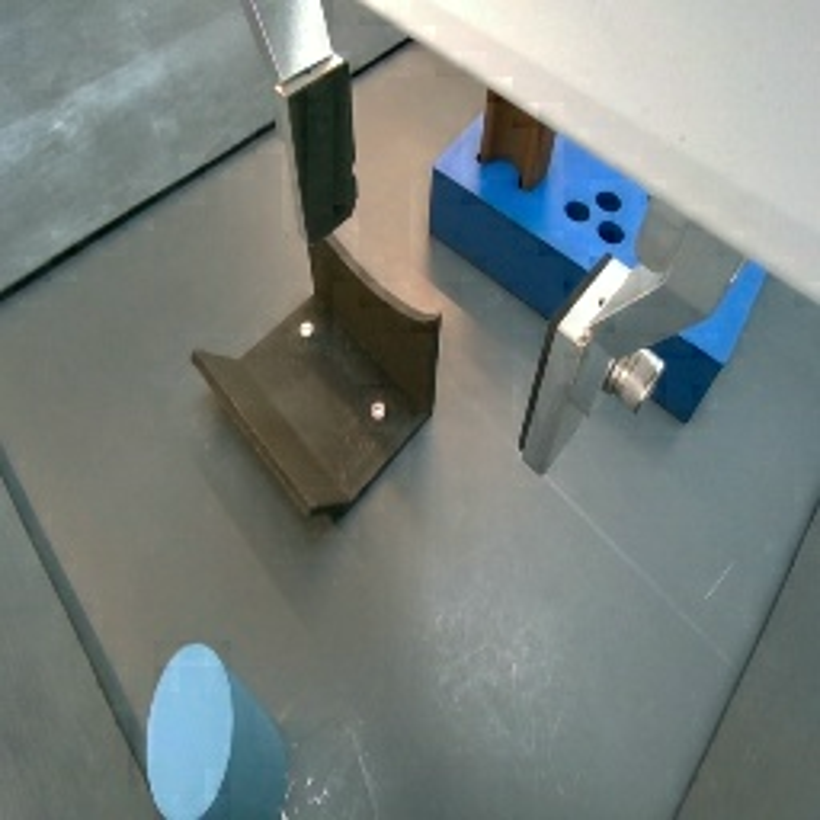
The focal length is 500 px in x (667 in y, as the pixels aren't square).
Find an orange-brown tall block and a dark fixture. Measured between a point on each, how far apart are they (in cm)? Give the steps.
Orange-brown tall block: at (510, 148), depth ≈ 37.8 cm
Dark fixture: at (321, 392), depth ≈ 34.5 cm
Difference across the image ≈ 19.6 cm
Depth difference = 37.8 - 34.5 = 3.3 cm
Total distance = √(difference across the image² + depth difference²) = √(19.6² + 3.3²) = 19.9 cm
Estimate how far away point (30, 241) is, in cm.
39.5
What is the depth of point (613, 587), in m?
0.29
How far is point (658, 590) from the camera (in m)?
0.29
